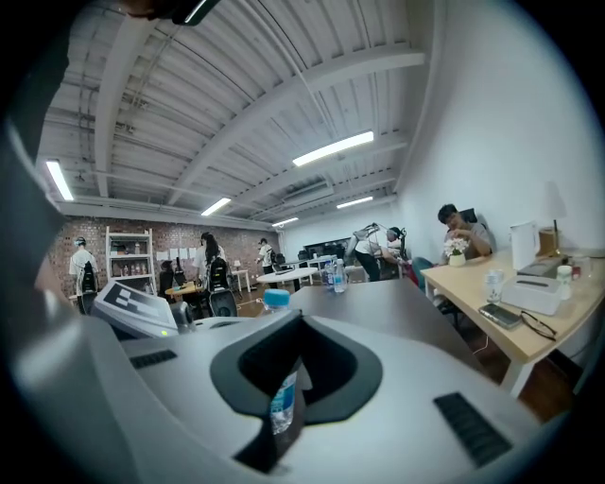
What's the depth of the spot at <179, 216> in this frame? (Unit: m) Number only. 3.3
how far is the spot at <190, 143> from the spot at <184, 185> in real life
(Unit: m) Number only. 0.9
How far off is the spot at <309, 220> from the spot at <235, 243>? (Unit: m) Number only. 2.8
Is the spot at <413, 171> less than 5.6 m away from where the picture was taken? Yes
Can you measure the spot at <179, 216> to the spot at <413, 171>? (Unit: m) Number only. 6.2
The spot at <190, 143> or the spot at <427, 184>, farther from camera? spot at <427, 184>
